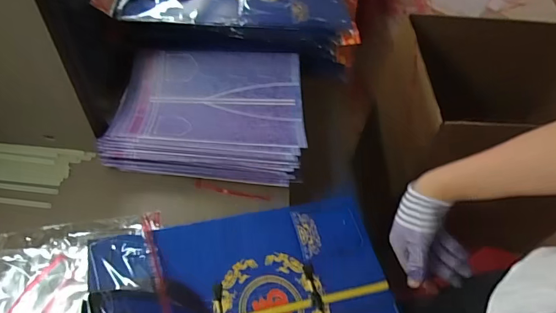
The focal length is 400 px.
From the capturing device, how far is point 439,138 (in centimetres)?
100.5

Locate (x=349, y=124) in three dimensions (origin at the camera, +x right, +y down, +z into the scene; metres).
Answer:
(0.299, -0.132, 1.657)

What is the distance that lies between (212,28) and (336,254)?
16.33 inches

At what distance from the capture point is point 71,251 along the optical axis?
1.753ft

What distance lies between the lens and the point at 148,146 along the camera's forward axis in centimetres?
57.5

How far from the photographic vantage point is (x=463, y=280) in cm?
50.8

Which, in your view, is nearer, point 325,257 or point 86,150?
point 325,257

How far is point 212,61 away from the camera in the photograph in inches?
27.67

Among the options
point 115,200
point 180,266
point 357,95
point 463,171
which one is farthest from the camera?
point 357,95

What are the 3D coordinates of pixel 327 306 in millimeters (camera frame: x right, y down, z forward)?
(64, 196, 519)

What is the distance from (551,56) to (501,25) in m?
0.203

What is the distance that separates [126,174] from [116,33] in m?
0.242

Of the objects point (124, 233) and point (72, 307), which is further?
point (124, 233)

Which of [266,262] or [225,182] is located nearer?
[266,262]

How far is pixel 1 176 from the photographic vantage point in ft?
1.951

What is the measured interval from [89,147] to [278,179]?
302 millimetres

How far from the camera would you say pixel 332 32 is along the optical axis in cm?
67.7

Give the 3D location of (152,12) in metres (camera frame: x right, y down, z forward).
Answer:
(-0.206, -0.235, 0.652)

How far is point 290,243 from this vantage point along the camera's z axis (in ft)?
1.861

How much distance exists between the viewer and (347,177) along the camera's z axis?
5.622 feet

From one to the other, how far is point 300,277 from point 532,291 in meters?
0.269

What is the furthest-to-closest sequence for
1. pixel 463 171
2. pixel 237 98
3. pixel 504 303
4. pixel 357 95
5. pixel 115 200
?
pixel 357 95 > pixel 237 98 > pixel 115 200 > pixel 463 171 > pixel 504 303

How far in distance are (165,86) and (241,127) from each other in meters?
0.160
